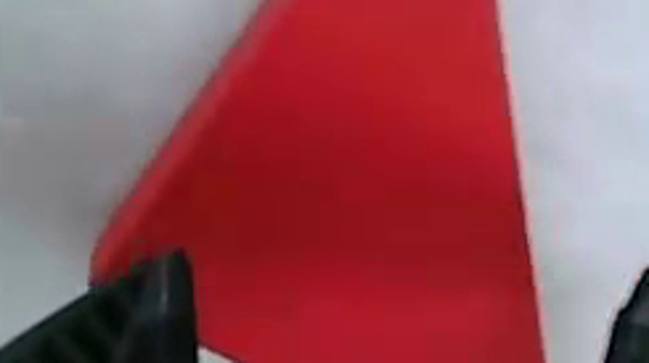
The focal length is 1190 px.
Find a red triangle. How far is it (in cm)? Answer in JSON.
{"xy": [377, 165], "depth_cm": 12.1}
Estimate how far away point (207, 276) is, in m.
0.13
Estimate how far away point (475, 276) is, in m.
0.13
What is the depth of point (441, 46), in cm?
11.5
